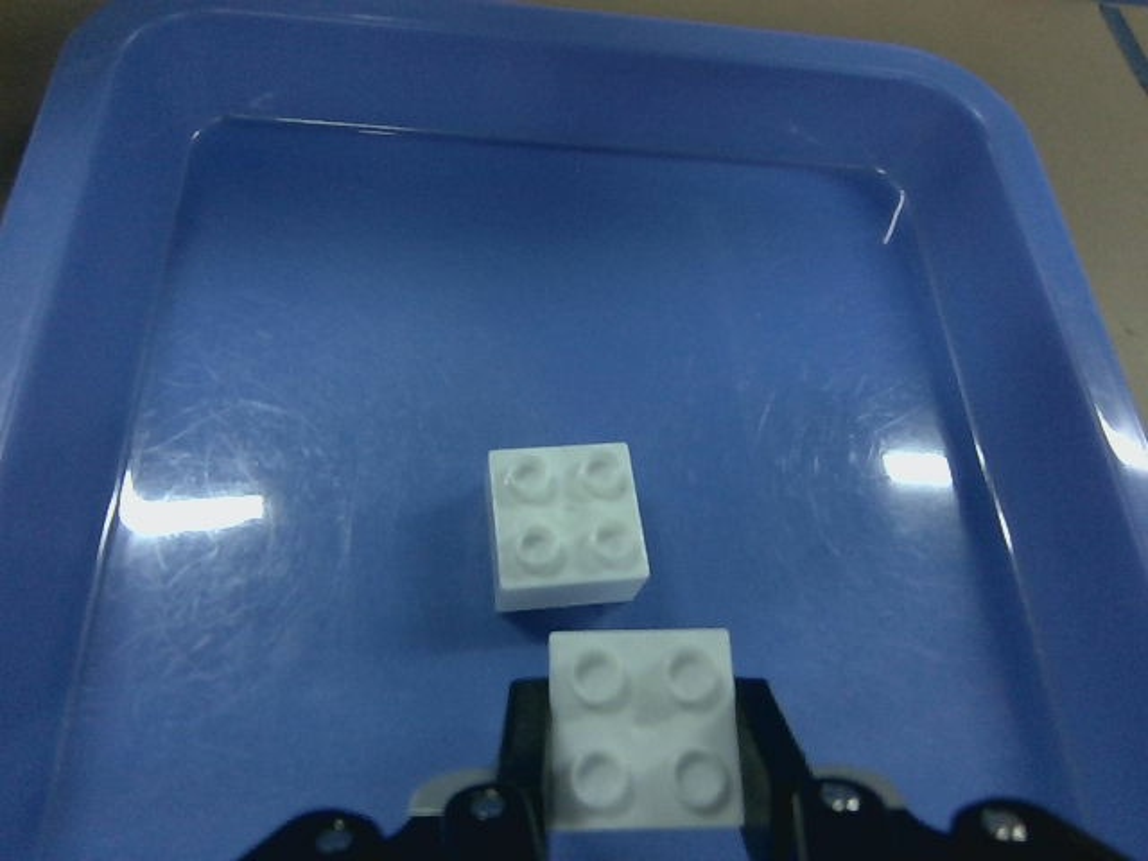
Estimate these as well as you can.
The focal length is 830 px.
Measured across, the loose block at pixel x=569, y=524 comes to 3.2 cm.
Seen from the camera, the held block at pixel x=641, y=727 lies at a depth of 14.0 cm.
